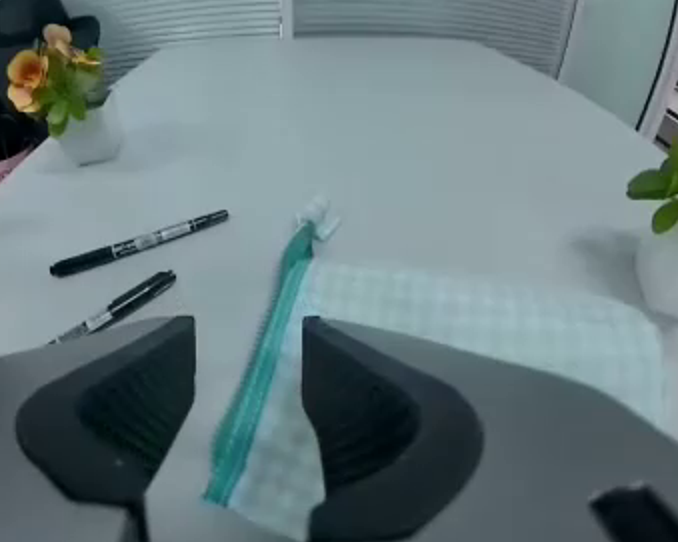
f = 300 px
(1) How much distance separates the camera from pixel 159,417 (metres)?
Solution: 0.081
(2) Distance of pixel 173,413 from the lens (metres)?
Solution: 0.090
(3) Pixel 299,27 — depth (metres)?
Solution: 0.664
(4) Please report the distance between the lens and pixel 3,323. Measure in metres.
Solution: 0.133
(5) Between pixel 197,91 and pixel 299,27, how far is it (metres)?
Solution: 0.502
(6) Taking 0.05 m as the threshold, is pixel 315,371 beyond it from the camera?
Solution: yep
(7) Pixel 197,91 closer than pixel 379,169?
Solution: nope
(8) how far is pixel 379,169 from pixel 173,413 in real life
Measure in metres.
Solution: 0.265
